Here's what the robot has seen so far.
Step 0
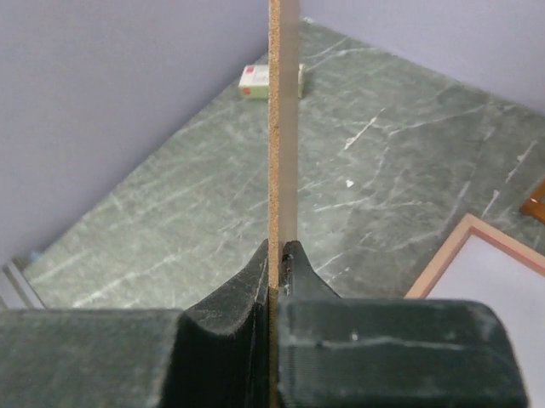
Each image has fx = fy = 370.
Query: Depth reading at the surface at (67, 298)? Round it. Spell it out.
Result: Fifty-seven centimetres
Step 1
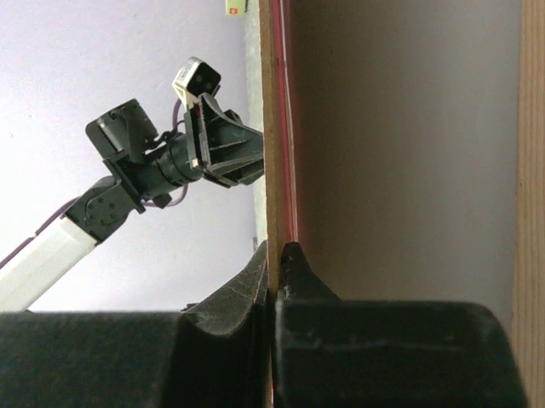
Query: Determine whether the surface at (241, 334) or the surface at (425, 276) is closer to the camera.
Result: The surface at (241, 334)
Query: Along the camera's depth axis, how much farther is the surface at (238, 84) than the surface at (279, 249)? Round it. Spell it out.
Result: Sixty-six centimetres
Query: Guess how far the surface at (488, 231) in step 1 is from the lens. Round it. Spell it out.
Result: Fourteen centimetres
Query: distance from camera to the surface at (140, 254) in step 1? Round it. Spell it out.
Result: Eighty-two centimetres
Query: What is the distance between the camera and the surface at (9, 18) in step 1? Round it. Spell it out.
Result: Sixty-eight centimetres
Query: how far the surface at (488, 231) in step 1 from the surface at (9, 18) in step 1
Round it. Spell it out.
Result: Eighty-five centimetres
